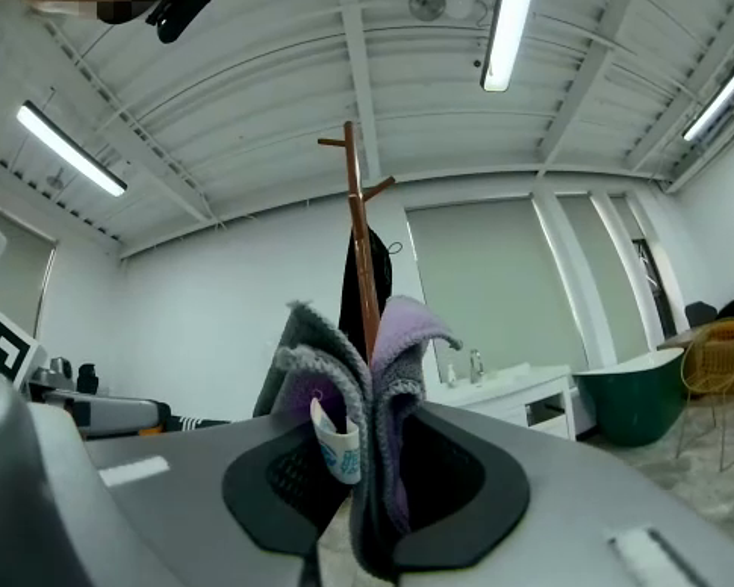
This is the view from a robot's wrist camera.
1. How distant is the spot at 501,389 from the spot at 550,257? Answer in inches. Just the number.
62.4
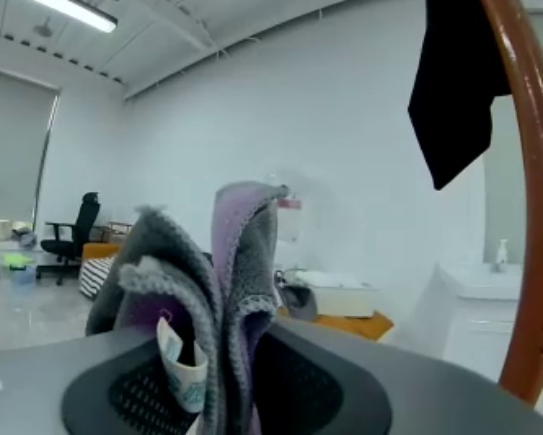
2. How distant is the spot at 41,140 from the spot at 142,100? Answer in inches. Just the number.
59.7
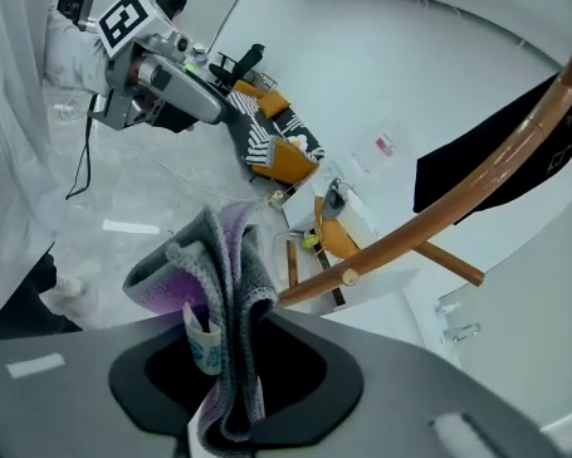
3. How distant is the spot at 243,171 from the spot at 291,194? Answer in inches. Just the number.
23.2
